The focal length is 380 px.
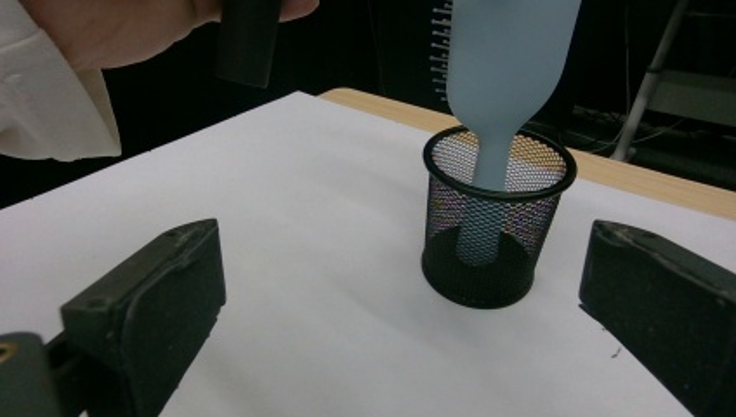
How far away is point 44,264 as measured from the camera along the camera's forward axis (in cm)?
31.6

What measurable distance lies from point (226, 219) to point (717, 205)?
18.55 inches

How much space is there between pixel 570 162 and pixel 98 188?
45.0cm

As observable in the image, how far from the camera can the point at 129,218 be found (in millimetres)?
362

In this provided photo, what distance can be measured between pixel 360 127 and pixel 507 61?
319 mm

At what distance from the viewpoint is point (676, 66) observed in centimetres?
132.9

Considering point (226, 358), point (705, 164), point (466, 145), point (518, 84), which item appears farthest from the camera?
point (705, 164)

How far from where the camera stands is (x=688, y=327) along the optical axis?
6.5cm

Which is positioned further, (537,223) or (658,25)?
(658,25)

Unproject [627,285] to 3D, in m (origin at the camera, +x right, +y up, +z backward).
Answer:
(0.053, -0.016, -0.076)

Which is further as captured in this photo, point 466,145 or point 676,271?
point 466,145

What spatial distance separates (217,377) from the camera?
8.99 inches

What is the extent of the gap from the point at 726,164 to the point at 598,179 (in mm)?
1630

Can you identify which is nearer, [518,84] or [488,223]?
[518,84]

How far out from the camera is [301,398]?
216mm

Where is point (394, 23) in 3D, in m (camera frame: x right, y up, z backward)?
(0.105, 0.696, -1.420)

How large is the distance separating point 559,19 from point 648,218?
232 millimetres

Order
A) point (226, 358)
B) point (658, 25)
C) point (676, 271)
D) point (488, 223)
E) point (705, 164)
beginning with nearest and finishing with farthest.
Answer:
point (676, 271) < point (488, 223) < point (226, 358) < point (658, 25) < point (705, 164)

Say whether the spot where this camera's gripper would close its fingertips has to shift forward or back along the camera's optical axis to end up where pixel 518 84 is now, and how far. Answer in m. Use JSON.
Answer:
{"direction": "forward", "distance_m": 0.079}

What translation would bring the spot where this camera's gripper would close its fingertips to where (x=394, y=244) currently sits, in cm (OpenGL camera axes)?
(1.4, -2.4, -20.2)

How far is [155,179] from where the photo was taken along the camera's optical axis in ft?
1.361

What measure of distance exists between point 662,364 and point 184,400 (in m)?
0.235

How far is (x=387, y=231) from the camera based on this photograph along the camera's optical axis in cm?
32.7

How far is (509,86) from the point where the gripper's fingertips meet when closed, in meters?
0.123

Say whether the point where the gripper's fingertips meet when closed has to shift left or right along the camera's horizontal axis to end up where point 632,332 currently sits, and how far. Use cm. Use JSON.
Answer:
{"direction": "right", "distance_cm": 4.5}

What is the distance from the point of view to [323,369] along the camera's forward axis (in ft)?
0.753

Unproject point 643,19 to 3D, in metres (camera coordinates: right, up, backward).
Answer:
(1.029, 0.700, -1.396)
